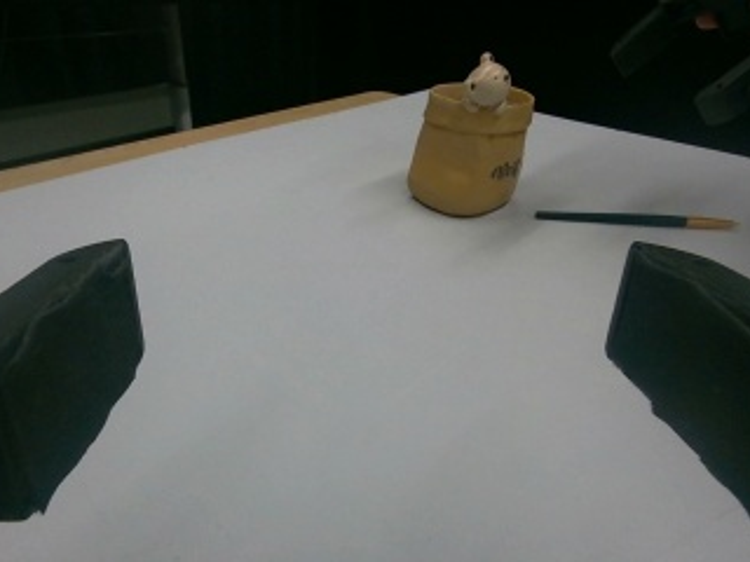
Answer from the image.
**Question:** Please work out how wide the cup at (x=469, y=165) is. Reply in plain English.
**Answer:** The cup at (x=469, y=165) has a width of 2.8 inches.

**Question:** How long is it, the cup at (x=469, y=165)? Reply in plain English.
**Answer:** The physical length of the cup at (x=469, y=165) comes to roughly 4.2 inches.

**Question:** Can you tell how far the pencil at (x=626, y=218) is from the camera? Reply in plain English.
**Answer:** The pencil at (x=626, y=218) has a depth from the camera of 14.7 inches.

